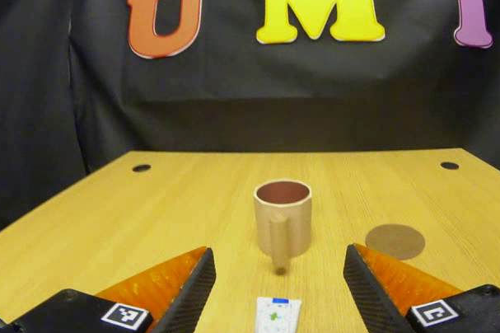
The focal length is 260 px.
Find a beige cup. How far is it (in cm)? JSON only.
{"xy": [282, 196], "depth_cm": 32.4}
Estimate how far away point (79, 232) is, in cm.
31.4
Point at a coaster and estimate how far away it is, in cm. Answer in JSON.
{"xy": [395, 239], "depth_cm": 31.3}
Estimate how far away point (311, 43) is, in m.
0.618
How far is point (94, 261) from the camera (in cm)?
25.8
